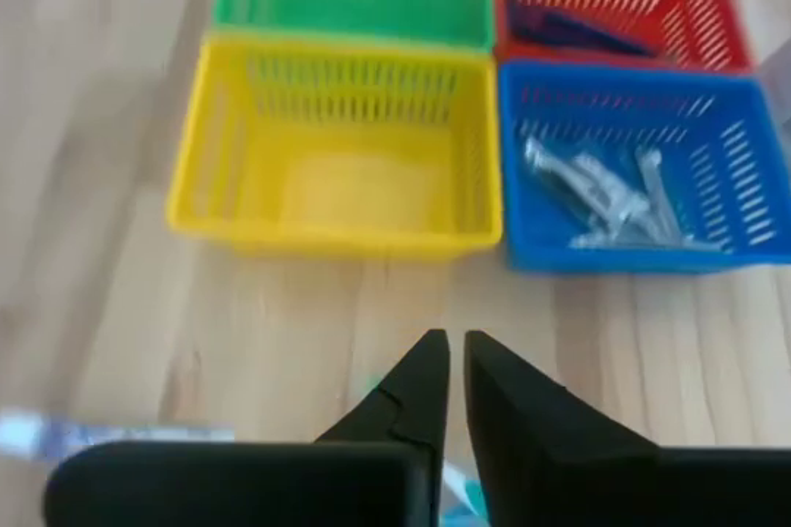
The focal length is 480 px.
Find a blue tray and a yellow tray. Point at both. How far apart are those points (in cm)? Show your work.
Blue tray: at (693, 114), depth ≈ 28.7 cm
Yellow tray: at (339, 163), depth ≈ 29.4 cm
Gap in the image plane ≈ 21.9 cm
Depth gap = 29.4 - 28.7 = 0.7 cm
Total distance = √(gap in the image plane² + depth gap²) = √(21.9² + 0.7²) = 21.9 cm
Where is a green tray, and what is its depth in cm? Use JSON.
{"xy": [453, 22], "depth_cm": 33.7}
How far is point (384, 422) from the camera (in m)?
0.064
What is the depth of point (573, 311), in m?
0.275
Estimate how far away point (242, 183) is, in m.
0.280
